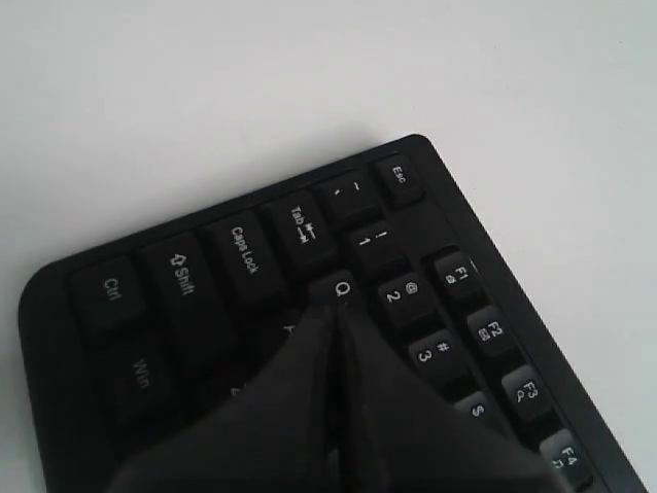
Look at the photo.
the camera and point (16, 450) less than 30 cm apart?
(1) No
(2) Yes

(2) Yes

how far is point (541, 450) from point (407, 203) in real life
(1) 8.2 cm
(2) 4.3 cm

(1) 8.2 cm

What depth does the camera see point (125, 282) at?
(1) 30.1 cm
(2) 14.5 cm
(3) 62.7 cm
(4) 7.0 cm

(2) 14.5 cm

